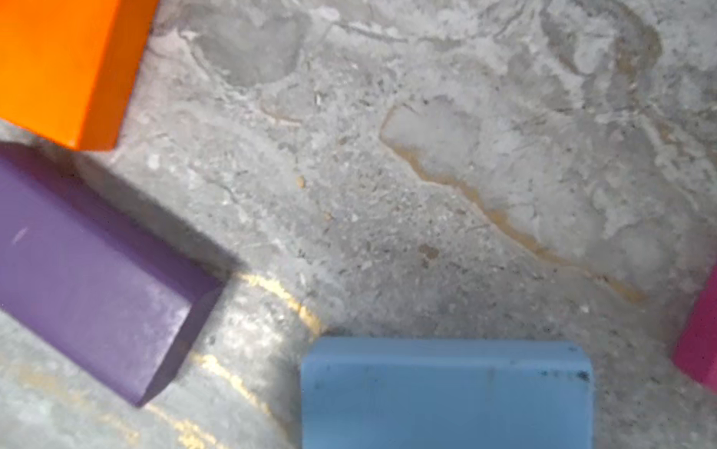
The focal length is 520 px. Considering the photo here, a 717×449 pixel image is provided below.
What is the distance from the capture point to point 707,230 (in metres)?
0.109

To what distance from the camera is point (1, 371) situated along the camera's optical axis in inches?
5.54

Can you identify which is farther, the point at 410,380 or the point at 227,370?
the point at 227,370

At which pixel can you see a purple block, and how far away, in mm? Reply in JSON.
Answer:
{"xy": [69, 269], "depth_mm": 118}

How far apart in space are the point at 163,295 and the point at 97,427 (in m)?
0.047

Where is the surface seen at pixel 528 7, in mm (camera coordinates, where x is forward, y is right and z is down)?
(113, 38, -45)

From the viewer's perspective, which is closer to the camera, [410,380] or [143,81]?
[410,380]

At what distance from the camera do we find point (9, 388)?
0.462 feet

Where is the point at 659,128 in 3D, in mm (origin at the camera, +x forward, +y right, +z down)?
(109, 66, -19)

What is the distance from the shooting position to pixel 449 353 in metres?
0.110

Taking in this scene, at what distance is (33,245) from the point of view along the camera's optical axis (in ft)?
0.391

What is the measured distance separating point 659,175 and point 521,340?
0.046 m

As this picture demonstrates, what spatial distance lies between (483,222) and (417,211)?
0.015 metres

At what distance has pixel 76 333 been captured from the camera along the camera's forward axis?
119 millimetres

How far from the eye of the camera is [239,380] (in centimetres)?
13.0

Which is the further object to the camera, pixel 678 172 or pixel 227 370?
pixel 227 370

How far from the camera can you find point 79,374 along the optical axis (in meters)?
0.137

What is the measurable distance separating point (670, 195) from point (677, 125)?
14mm
